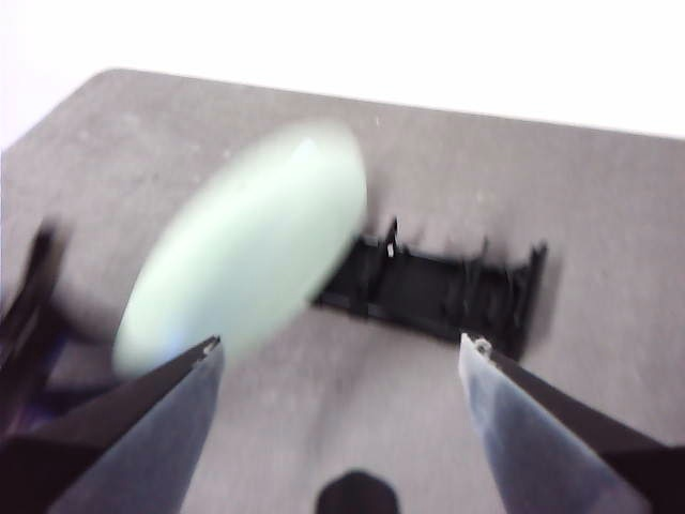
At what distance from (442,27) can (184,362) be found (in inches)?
27.96

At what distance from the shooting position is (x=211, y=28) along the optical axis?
864 millimetres

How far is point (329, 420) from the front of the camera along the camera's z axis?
1.686ft

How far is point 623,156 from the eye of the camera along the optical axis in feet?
2.30

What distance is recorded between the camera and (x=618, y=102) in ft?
2.26

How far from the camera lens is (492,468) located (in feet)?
0.38

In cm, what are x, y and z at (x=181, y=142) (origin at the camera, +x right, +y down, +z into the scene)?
(-29.2, -19.4, 83.2)

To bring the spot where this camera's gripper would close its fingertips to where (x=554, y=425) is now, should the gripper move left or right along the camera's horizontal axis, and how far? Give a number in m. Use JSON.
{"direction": "right", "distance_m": 0.037}

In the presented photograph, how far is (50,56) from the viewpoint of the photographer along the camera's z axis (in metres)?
1.08

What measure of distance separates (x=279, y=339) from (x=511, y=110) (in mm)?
509

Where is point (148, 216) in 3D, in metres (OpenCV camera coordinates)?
(-0.307, -0.058, 0.732)

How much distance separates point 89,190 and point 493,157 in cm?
64.2

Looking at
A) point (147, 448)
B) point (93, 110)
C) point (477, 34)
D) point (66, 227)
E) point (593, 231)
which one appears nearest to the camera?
point (147, 448)

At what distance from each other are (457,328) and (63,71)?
1061 millimetres

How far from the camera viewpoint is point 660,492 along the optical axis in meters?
0.06

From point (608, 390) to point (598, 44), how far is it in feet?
1.45

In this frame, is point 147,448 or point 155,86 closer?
point 147,448

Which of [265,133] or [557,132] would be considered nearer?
[557,132]

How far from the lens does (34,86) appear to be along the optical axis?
3.662ft

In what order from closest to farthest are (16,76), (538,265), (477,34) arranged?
(538,265) < (477,34) < (16,76)

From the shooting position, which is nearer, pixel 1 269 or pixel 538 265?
pixel 538 265

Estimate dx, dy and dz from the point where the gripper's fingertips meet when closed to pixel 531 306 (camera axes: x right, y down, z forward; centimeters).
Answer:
(18.1, 2.6, 35.3)

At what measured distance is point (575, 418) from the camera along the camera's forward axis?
3.53 inches

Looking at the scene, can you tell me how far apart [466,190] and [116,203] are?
537 millimetres

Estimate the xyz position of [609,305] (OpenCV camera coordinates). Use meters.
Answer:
(0.298, 0.058, 0.560)

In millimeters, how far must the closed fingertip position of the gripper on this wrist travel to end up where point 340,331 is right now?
448

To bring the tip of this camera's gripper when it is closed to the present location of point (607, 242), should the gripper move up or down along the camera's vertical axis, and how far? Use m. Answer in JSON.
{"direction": "up", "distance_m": 0.042}
